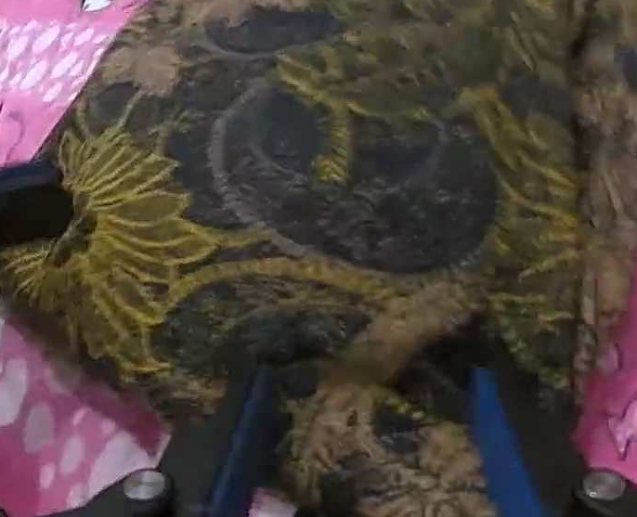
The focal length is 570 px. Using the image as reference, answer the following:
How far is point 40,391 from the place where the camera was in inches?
6.29

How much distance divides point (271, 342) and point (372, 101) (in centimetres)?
6.8

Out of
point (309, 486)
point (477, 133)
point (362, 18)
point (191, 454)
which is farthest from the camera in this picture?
point (362, 18)

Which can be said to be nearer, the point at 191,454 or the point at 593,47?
the point at 191,454

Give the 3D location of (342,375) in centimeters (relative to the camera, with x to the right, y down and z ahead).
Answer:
(0.5, 2.4, 11.7)

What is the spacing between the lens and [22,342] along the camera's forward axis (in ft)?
0.563

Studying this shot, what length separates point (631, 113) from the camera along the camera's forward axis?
0.128 meters

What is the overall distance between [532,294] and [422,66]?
2.77 inches

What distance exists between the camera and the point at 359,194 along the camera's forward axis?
0.133m

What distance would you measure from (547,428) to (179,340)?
0.273ft

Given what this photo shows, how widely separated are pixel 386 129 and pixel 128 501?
4.12 inches

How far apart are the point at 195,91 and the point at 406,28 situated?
6.6cm

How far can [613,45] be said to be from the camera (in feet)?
0.474

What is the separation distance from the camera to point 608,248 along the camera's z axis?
11.6 centimetres

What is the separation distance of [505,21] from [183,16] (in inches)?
4.48

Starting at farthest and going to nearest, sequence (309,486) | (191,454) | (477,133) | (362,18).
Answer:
(362,18), (477,133), (309,486), (191,454)

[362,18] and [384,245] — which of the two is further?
[362,18]

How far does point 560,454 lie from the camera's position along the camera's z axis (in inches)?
3.04

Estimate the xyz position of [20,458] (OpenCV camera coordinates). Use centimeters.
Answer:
(-9.1, 6.1, 14.9)

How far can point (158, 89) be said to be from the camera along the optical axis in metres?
0.171

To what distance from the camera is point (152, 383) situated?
13.0 cm

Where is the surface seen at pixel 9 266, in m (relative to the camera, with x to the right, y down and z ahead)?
(-0.097, 0.004, 0.160)
